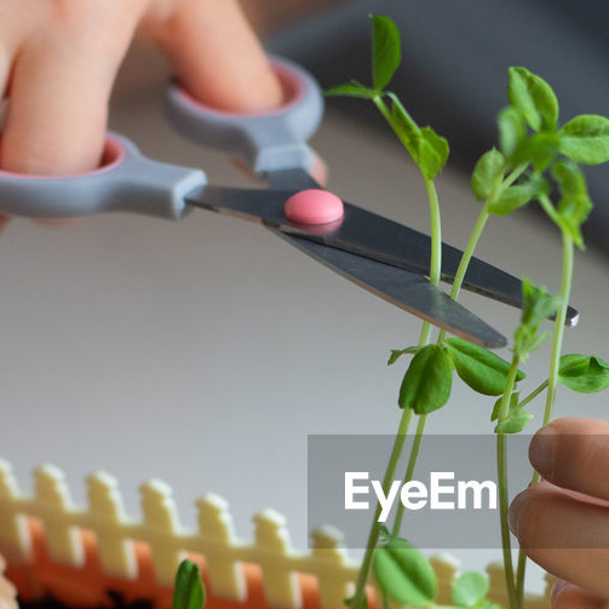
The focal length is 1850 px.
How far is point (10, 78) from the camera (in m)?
0.414
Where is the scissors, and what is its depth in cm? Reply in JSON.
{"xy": [274, 206], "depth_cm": 39.3}
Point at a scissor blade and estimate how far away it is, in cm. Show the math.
Position in the image: (414, 256)
Endpoints: (285, 222), (576, 311)
Apparent span = √((576 − 285)² + (311 − 222)²) = 304 px
True span ≈ 6.2 cm
Distance = focal length × true span / apparent span = 1850 × 6.2 / 304 = 37.7 cm
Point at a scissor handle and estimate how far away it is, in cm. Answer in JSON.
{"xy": [92, 189], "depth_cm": 40.1}
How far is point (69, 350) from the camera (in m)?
0.543
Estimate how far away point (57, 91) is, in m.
0.404
